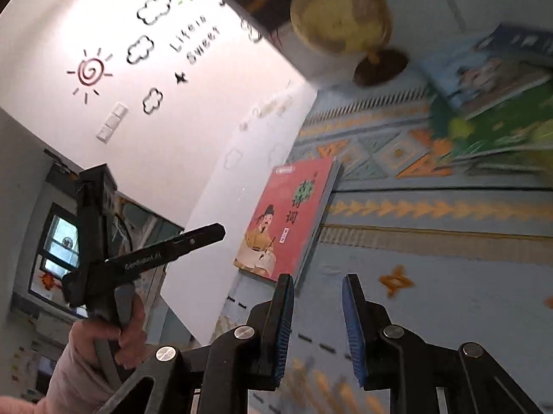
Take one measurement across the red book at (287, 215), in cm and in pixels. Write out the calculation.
Real span ≈ 22.4 cm
Edge pixels: (263, 276), (309, 160)
Apparent span = √((309 − 263)² + (276 − 160)²) = 125 px
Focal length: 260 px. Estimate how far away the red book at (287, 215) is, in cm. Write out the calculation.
Depth = focal length × real span ÷ apparent span = 260 × 22.4 ÷ 125 = 46.6 cm
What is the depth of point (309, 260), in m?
0.378
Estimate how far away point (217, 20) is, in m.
1.531
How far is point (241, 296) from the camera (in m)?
0.434
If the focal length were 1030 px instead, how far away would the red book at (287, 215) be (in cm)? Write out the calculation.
Depth = focal length × real span ÷ apparent span = 1030 × 22.4 ÷ 125 = 184.6 cm
